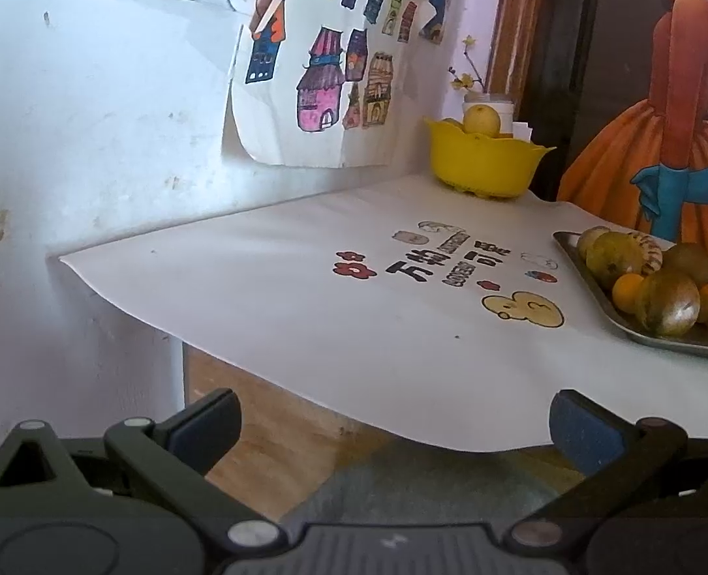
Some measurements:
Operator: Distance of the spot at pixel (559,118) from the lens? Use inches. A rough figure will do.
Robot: 38 inches.
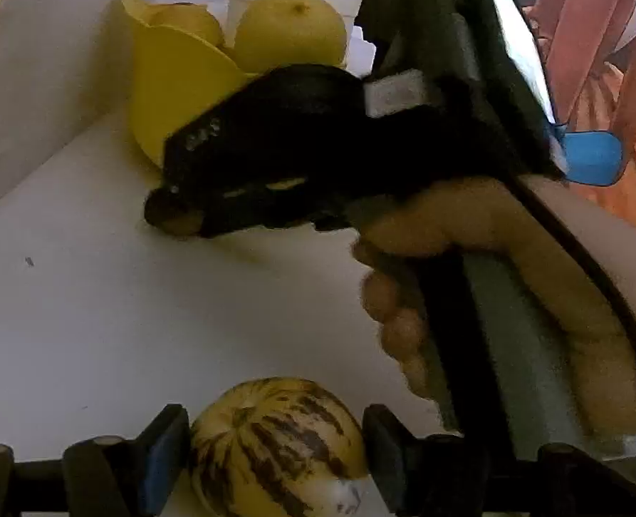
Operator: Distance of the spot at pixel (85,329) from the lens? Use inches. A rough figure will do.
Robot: 7 inches.
